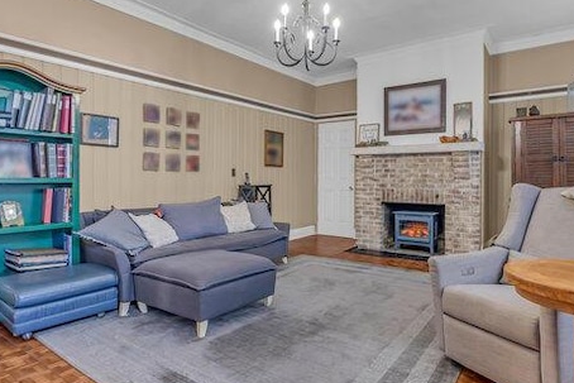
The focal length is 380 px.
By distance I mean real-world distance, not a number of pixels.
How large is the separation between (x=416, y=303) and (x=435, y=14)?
3476 mm

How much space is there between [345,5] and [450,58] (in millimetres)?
1964

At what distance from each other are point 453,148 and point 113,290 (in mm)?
4496

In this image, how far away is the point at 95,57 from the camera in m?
3.89

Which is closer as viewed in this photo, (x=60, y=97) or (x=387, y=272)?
(x=60, y=97)

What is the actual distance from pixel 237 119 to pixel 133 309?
10.7 ft

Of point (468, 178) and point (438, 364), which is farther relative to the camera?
point (468, 178)

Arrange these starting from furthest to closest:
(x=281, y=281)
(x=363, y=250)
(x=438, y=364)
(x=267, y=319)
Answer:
(x=363, y=250)
(x=281, y=281)
(x=267, y=319)
(x=438, y=364)

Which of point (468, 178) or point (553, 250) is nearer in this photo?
point (553, 250)

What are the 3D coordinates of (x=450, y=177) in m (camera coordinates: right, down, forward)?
(2.30, -0.20, 5.27)

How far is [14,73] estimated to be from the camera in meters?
3.12

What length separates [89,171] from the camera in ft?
12.7

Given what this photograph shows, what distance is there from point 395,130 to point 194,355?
4.58 metres

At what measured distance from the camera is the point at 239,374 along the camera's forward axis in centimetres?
217

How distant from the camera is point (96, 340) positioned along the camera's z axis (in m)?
2.61

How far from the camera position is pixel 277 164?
646 cm

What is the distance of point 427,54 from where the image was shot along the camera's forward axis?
18.1 ft

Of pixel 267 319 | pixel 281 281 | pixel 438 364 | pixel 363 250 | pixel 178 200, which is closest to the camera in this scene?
pixel 438 364

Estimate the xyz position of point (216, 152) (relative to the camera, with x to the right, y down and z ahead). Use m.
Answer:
(-1.00, -0.56, 5.33)

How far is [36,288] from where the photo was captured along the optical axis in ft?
8.62

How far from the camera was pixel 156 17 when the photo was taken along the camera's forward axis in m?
4.44

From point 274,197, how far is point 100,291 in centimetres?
371

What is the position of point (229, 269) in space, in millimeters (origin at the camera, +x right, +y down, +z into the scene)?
(-434, 590, 2857)
